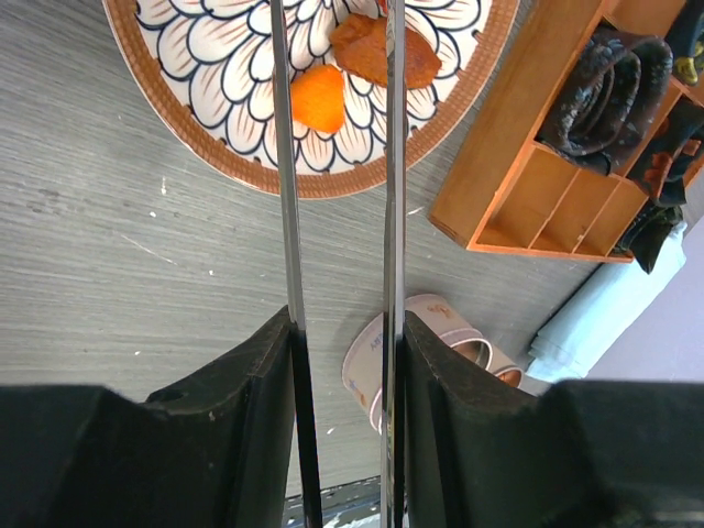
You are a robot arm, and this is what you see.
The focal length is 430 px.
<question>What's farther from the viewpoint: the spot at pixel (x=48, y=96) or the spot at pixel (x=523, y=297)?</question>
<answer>the spot at pixel (x=523, y=297)</answer>
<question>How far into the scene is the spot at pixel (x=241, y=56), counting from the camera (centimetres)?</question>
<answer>20.3 cm</answer>
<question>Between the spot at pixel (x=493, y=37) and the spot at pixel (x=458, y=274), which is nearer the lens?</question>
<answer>the spot at pixel (x=493, y=37)</answer>
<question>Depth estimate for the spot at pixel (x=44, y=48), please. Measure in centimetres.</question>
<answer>17.3 cm</answer>
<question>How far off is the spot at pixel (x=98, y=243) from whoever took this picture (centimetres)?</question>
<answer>22.8 cm</answer>
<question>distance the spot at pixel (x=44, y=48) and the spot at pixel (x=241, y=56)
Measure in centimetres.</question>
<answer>7.9 cm</answer>
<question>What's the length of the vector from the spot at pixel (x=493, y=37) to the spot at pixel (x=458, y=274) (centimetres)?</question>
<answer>23.8 cm</answer>
